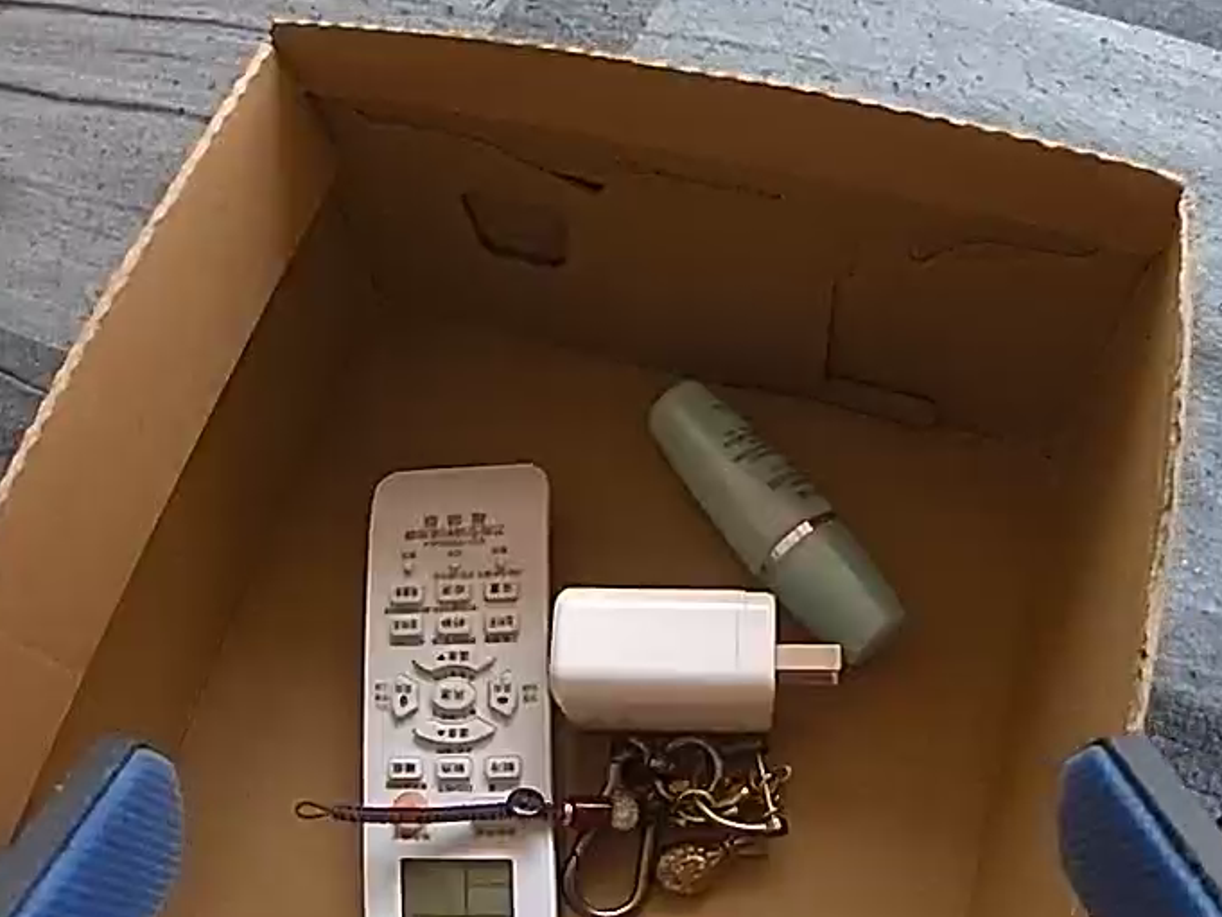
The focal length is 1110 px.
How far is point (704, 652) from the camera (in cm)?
23.9
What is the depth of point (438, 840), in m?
0.25
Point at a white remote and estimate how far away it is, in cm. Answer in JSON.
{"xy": [456, 713], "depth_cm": 25.9}
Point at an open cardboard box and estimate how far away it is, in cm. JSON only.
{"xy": [76, 444], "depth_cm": 21.0}
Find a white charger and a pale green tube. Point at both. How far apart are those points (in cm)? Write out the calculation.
White charger: at (663, 659), depth ≈ 23.9 cm
Pale green tube: at (770, 515), depth ≈ 27.3 cm
Gap in the image plane ≈ 4.0 cm
Depth gap = 27.3 - 23.9 = 3.4 cm
Straight-line distance = sqrt(gap in the image plane^2 + depth gap^2) = sqrt(4.0^2 + 3.4^2) = 5.2 cm
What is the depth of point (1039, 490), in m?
0.29
